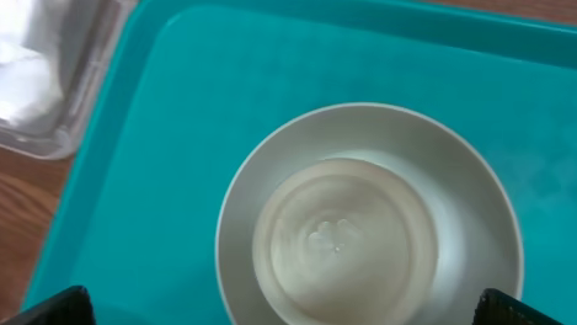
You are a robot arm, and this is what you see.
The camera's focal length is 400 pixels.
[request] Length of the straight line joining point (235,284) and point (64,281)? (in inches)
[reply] ~5.4 inches
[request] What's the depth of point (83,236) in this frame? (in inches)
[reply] ~9.7 inches
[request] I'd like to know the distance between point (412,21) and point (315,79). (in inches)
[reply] ~2.3 inches
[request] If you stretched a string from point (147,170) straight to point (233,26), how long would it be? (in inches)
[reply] ~4.1 inches
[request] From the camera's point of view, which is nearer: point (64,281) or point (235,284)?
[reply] point (235,284)
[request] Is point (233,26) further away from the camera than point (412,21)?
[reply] yes
